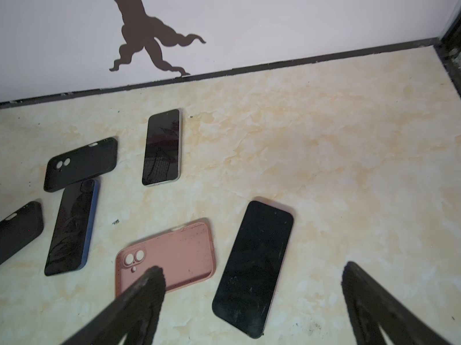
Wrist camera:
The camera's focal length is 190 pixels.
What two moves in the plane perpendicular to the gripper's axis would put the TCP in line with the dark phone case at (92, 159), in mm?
left 319 / down 82
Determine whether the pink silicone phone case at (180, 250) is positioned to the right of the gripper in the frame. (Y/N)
N
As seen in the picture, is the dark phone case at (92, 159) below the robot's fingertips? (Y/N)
N
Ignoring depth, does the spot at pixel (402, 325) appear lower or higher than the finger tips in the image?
lower
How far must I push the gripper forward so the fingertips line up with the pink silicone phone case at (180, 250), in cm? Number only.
14.3
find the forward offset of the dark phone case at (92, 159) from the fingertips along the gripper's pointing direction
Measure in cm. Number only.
29.4
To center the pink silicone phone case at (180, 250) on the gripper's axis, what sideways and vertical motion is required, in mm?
left 104 / down 152
